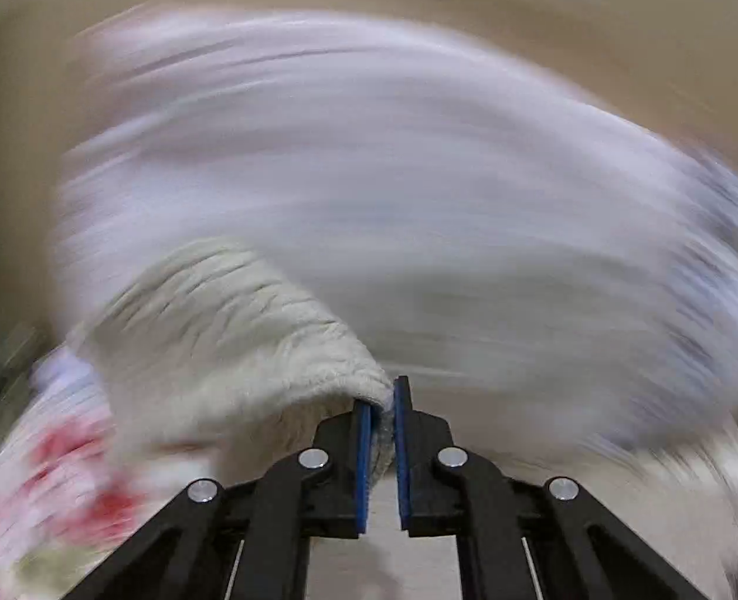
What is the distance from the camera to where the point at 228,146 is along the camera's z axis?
0.15 meters

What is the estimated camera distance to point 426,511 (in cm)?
6.5

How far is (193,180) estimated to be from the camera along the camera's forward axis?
15.9cm

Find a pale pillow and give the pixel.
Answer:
(385, 164)

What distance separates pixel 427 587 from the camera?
17.5 centimetres

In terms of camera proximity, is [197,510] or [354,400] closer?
[197,510]

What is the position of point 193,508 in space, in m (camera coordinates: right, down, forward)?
(-0.037, 0.043, 0.060)

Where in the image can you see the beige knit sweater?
(245, 340)

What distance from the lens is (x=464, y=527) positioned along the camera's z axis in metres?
0.06

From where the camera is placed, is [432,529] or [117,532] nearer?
[432,529]

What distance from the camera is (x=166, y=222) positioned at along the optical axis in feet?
0.52

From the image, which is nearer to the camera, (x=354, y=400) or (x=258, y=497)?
(x=258, y=497)

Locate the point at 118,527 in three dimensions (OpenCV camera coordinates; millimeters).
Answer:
(-167, 146, 157)

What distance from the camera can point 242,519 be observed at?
62 mm

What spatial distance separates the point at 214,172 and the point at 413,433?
149 mm

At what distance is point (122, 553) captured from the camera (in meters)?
0.04

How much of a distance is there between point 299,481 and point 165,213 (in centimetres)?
15.1

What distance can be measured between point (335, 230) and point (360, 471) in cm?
11.5

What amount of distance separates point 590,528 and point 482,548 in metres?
0.02
